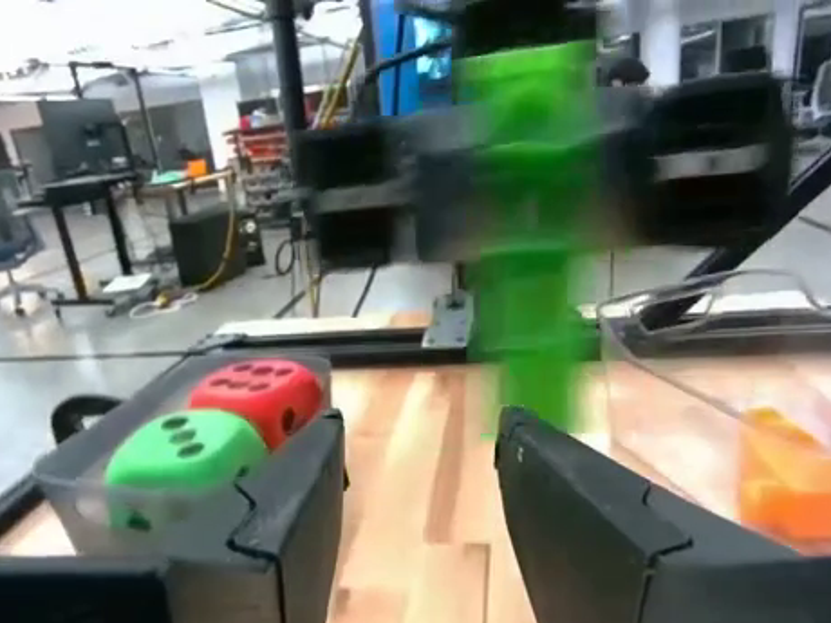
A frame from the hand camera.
Is the separation between the green die and the tool tip below 0.5 meters? Return a boolean.
Answer: True
